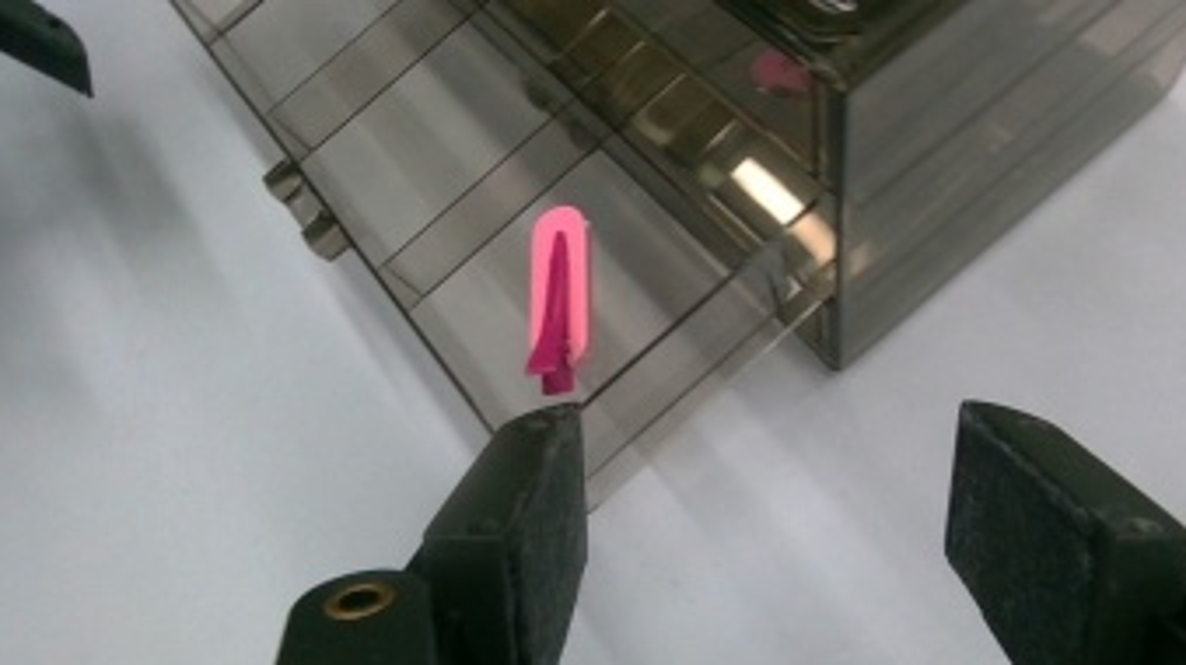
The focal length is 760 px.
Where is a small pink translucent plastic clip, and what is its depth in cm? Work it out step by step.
Pixel: (558, 243)
Edges: (533, 299), (589, 302)
Size in the image = √((589 - 533)² + (302 - 299)²) = 56 px
Physical size ≈ 1.3 cm
Depth = focal length × physical size / size in the image = 760 × 1.3 / 56 = 17.6 cm
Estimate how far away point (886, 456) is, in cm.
19.6
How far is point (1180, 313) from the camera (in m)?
0.198
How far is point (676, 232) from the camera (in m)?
0.233
